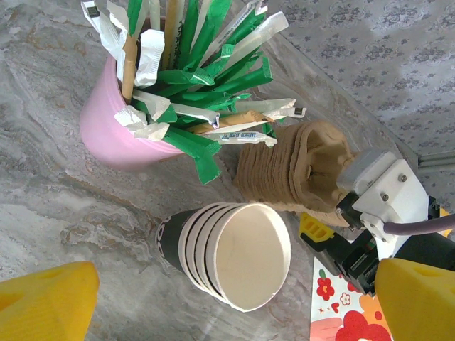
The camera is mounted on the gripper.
Q: how far are the fingertips from the pink cup @ (109,141)? No need to be exact. I estimate 205 mm.
